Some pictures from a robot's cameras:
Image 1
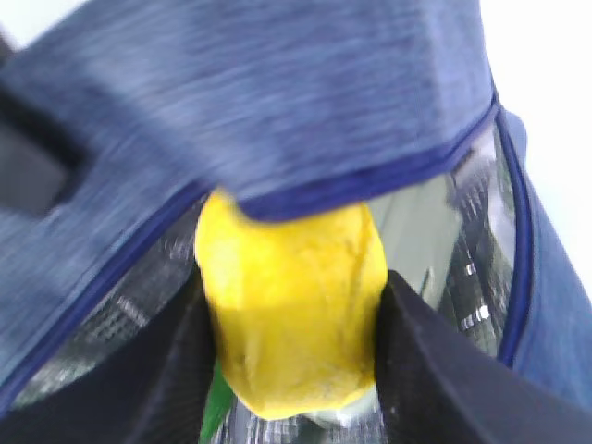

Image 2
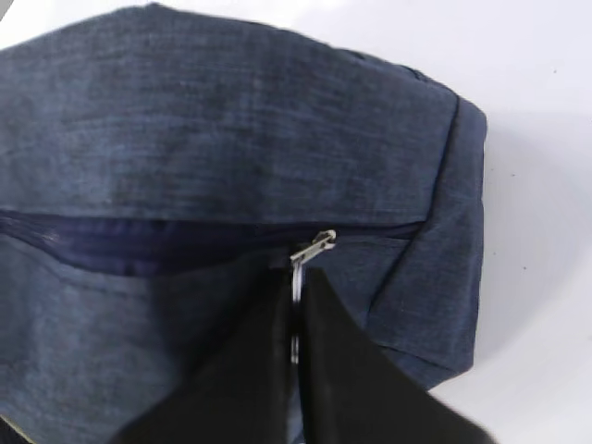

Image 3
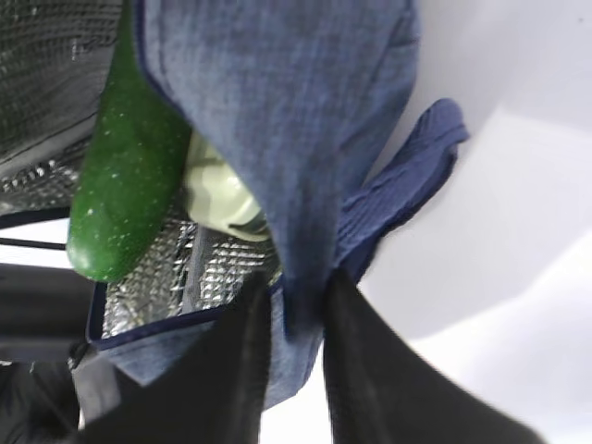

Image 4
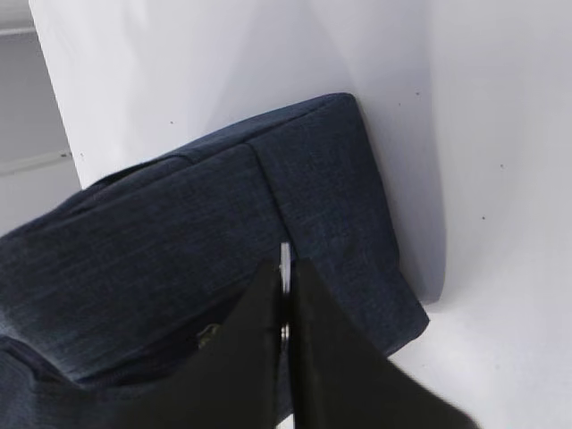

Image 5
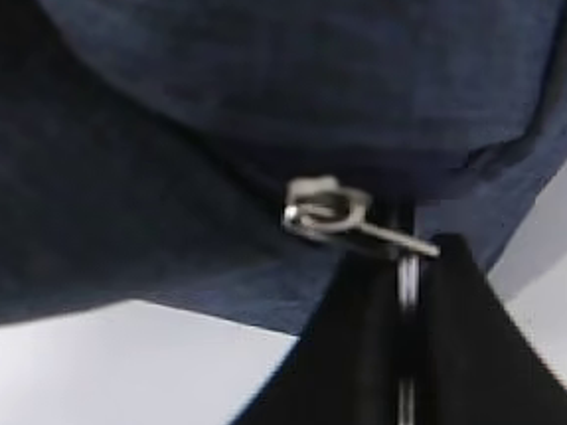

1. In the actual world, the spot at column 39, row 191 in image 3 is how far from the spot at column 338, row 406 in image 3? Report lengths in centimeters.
That's roughly 19.1 centimetres.
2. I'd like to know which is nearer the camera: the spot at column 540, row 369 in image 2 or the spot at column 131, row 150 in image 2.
It looks like the spot at column 131, row 150 in image 2 is nearer.
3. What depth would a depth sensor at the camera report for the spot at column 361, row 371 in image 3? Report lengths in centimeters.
Depth: 7.3 centimetres.
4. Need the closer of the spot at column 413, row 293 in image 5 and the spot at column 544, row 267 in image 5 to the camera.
The spot at column 413, row 293 in image 5.
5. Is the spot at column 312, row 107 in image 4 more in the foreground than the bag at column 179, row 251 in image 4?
No.
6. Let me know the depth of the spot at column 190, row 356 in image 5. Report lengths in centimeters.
About 29.4 centimetres.
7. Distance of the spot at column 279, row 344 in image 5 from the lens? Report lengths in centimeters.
The camera is 27.7 centimetres from the spot at column 279, row 344 in image 5.
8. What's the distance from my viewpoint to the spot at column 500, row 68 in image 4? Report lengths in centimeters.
About 17.0 centimetres from the camera.
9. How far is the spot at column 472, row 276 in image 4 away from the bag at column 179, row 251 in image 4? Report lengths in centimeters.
Estimated: 13.8 centimetres.
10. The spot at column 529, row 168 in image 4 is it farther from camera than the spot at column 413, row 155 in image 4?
No.
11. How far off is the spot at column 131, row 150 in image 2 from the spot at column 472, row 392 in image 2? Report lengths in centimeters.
It's about 21.5 centimetres.
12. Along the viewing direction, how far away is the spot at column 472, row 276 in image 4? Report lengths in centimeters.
The spot at column 472, row 276 in image 4 sits about 21.1 centimetres away.
